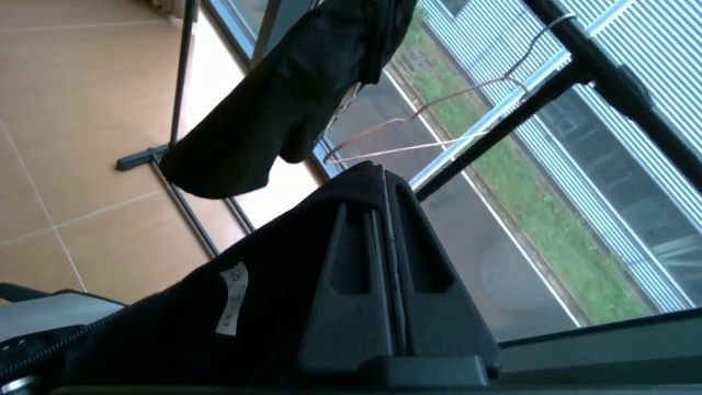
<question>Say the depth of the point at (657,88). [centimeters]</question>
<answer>70.2cm</answer>
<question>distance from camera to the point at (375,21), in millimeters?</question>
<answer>428mm</answer>
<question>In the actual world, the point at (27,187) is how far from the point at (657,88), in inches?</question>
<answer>65.6in</answer>
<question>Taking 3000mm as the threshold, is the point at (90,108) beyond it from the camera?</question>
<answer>nope</answer>
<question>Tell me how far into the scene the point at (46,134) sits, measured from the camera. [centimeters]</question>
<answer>118.3cm</answer>
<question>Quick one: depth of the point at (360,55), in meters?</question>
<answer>0.449m</answer>
